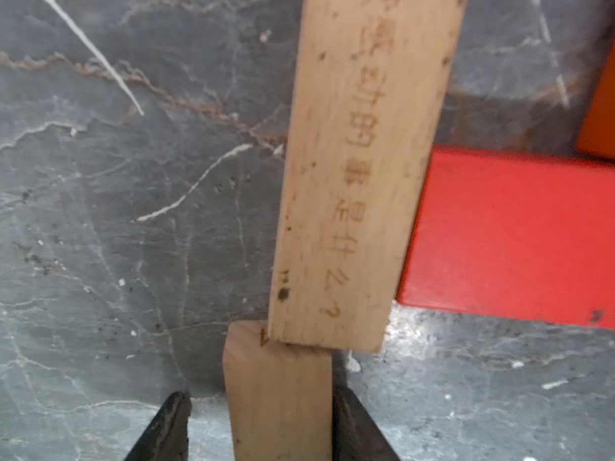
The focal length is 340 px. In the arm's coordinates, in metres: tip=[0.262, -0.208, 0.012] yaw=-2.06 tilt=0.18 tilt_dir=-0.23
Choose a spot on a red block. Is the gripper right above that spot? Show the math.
Red block: at (560, 240)
Going straight down, the gripper lands at: (257, 416)
Offset right in the picture: about 0.057 m
Offset up in the picture: about 0.055 m
Picture right, in the arm's axes = (cos(yaw), sin(yaw)) = (cos(-2.06), sin(-2.06)) = (-0.470, -0.883)
Picture up, in the arm's axes = (-sin(yaw), cos(yaw)) = (0.883, -0.470)
Move = offset right * picture right + offset up * picture up = 0.057 * (-0.470, -0.883) + 0.055 * (0.883, -0.470) = (0.022, -0.076) m
Target = tip + move = (0.262, -0.208) + (0.022, -0.076) = (0.284, -0.284) m
Distance to move = sqrt(0.022^2 + (-0.076)^2) = 0.079 m
Lined up (within 0.02 m)? 0.079 >= 0.02, so no
